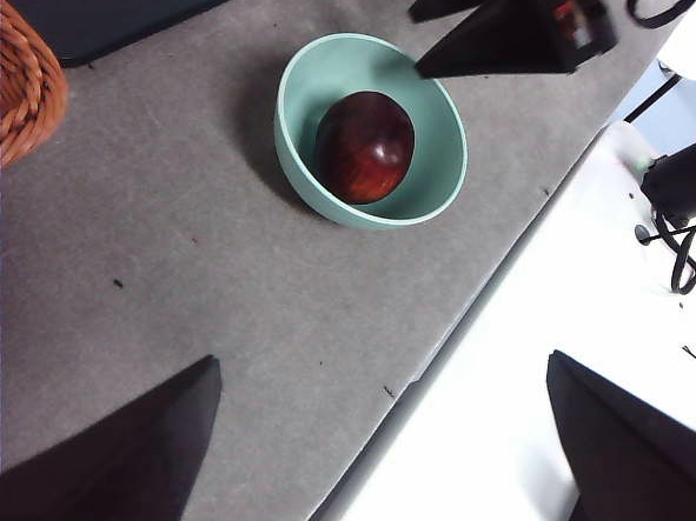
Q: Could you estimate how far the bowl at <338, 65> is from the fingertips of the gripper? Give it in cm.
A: 25.4 centimeters in a straight line.
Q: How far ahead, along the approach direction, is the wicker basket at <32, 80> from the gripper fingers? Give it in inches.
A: Roughly 4.7 inches.
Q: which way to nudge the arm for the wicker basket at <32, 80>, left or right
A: Left, no doubt.
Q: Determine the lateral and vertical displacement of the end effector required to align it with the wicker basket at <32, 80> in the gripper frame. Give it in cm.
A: It's 14.3 centimeters left and 5.5 centimeters up in the gripper's frame.
